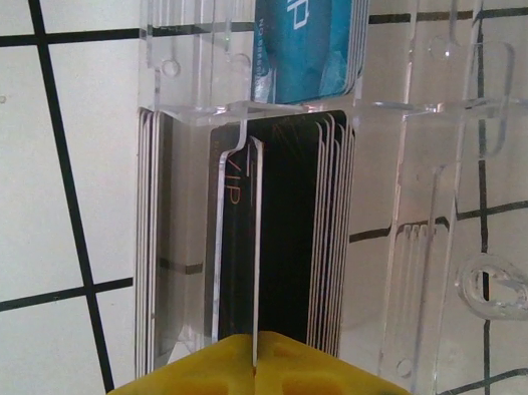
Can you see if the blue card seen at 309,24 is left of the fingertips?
nope
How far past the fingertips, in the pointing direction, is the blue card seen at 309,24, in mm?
58 mm
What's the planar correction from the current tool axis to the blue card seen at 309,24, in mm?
right 17 mm, up 69 mm
